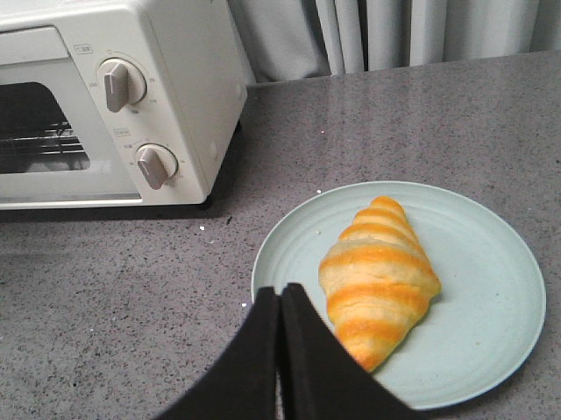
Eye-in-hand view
**vertical gripper-frame offset to the smooth pale green plate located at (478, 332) in inches? Answer in JSON. Use signs: + is up.**
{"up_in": -4.5}

**What side-to-side motion aligns the claw with the golden-orange croissant in inches? Answer in JSON. Use signs: + is right.**
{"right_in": 2.6}

**What is the forward (approach-axis) distance from the jaw tips to the golden-orange croissant in inches? Answer in JSON.**
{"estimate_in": 5.9}

**Estimate how far the smooth pale green plate sits to the left or right of the gripper tips. Give it in inches. Answer in JSON. Use signs: + is right.**
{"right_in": 5.2}

